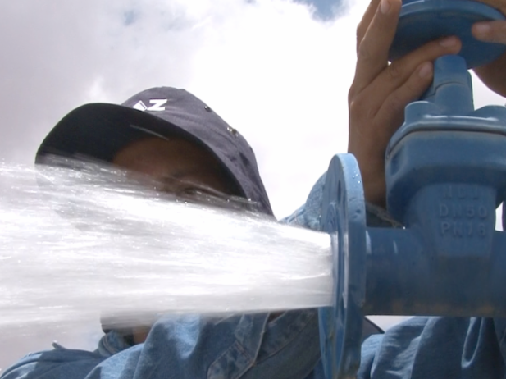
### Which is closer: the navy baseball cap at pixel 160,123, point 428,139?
point 428,139

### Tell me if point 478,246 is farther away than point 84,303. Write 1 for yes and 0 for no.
0

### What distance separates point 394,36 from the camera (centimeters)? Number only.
88.2

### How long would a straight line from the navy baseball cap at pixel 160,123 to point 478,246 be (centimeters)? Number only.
69.8

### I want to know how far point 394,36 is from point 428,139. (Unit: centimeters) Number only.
11.3

